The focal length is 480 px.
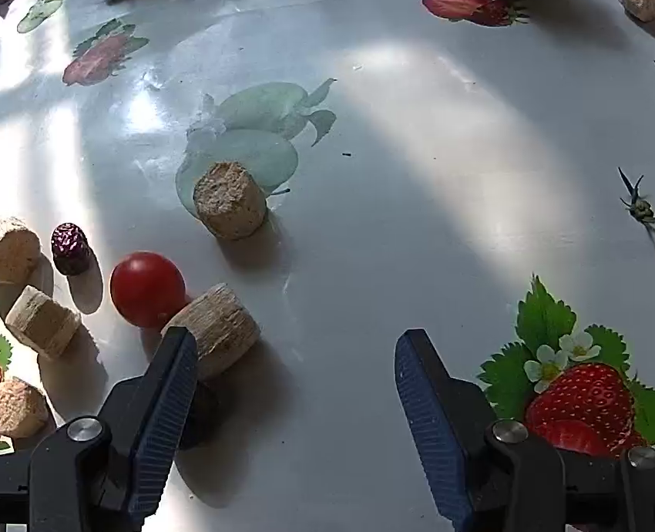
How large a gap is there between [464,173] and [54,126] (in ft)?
0.84

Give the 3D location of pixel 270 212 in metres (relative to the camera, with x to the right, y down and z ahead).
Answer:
(-0.024, -0.023, 0.202)

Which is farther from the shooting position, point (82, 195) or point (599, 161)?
point (82, 195)

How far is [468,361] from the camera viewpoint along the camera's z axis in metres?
0.16

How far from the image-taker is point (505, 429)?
81 mm

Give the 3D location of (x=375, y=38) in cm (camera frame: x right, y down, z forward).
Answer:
(2.9, -12.8, 24.6)

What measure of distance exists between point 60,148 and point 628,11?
374 millimetres

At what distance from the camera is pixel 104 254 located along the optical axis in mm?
207

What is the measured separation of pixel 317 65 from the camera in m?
0.24

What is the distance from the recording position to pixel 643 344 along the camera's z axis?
0.15 metres

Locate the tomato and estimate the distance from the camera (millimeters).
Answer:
[148,289], 168 millimeters

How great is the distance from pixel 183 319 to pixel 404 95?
0.15 metres

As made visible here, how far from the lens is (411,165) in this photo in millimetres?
200

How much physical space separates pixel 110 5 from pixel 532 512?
44.1 cm

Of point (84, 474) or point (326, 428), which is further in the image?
point (326, 428)

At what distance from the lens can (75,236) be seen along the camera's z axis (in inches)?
7.75

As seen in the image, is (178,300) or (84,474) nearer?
(84,474)

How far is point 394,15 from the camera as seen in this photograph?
254 millimetres
